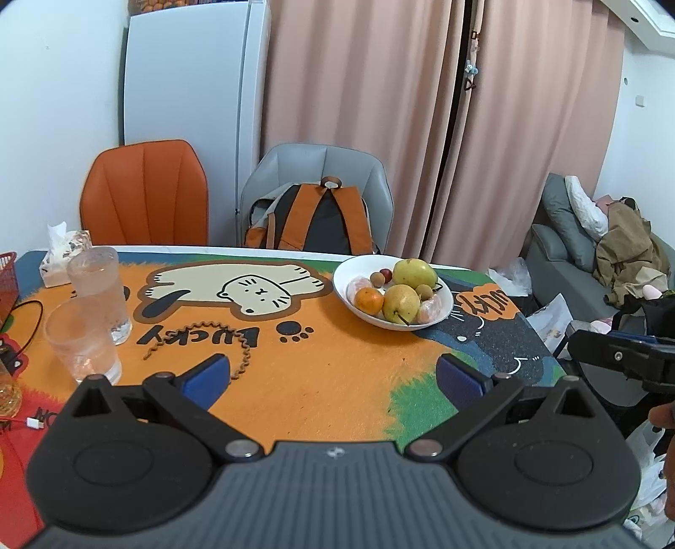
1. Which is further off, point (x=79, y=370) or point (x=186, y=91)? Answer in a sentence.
It would be point (x=186, y=91).
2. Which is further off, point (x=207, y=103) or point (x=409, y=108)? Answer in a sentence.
It would be point (x=409, y=108).
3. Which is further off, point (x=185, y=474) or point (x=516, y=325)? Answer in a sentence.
It would be point (x=516, y=325).
